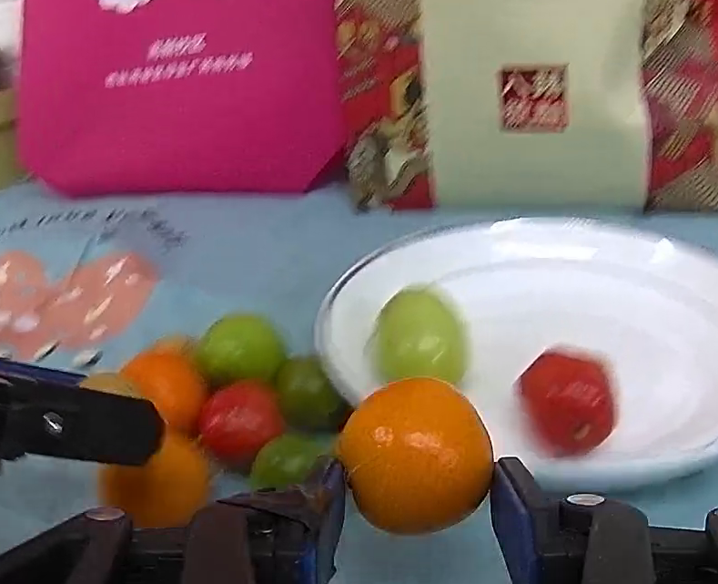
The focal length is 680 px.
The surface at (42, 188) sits 567 mm from the camera.
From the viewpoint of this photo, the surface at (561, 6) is 362 mm away.
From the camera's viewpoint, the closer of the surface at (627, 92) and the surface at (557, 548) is the surface at (557, 548).
